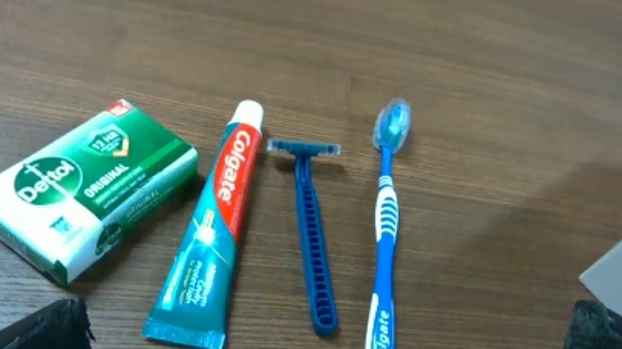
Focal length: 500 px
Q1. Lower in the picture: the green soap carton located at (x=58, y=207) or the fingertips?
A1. The fingertips are lower in the picture.

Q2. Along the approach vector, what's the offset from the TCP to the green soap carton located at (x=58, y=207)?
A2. That'd be 11 cm.

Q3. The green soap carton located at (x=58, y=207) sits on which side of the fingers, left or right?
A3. Left, that's it.

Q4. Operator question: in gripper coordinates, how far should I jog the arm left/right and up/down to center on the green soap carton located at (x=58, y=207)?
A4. The gripper should go 12 cm left and 4 cm down.

